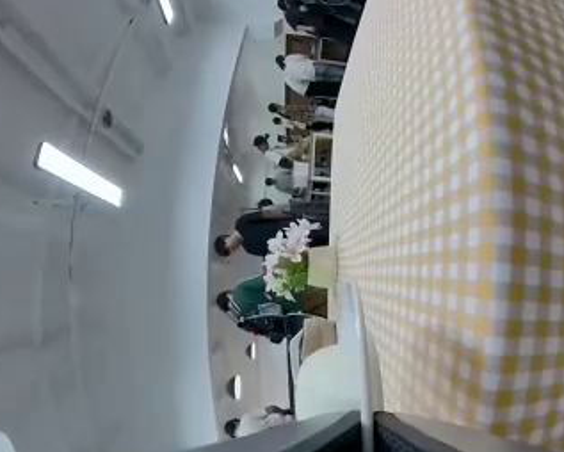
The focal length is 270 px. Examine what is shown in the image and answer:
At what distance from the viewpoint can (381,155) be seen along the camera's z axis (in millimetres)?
332

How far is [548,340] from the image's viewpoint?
86mm

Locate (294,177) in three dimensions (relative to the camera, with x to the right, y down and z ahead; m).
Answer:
(0.152, -0.651, 3.676)

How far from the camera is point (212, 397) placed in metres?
3.423

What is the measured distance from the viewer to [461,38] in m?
0.142

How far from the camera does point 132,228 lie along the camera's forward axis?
12.791 ft

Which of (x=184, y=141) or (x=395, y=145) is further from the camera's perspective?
(x=184, y=141)

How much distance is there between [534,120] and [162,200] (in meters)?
4.281

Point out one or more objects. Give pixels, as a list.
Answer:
- plate (358,331)

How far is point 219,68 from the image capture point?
4351 millimetres

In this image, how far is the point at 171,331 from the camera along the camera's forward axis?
3599mm

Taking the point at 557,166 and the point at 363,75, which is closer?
the point at 557,166

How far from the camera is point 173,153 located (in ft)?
13.454

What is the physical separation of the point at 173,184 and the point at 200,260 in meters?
1.160

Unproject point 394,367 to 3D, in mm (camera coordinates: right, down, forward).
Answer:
(106, 142, 228)

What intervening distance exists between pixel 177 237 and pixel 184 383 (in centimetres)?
198.4

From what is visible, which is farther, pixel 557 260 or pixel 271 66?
pixel 271 66

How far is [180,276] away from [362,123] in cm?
370.2
